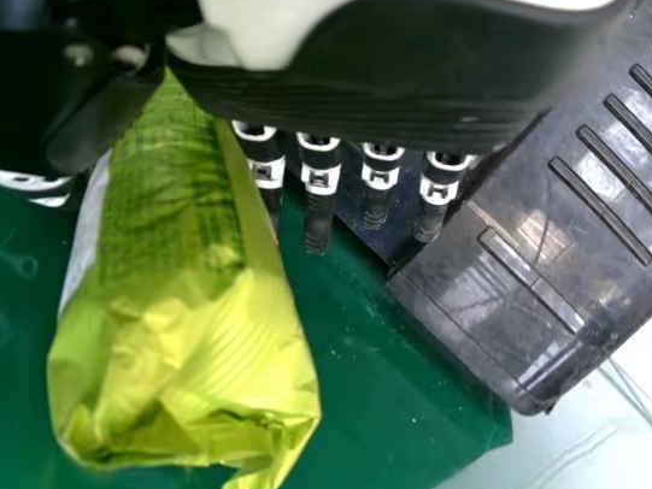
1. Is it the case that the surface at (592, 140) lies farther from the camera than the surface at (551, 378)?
No.
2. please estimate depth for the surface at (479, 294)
20.4 centimetres.
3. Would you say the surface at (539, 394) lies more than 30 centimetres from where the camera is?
No.
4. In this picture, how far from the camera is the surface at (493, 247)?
19.7 centimetres.
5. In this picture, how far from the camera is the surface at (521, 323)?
20.1 centimetres.
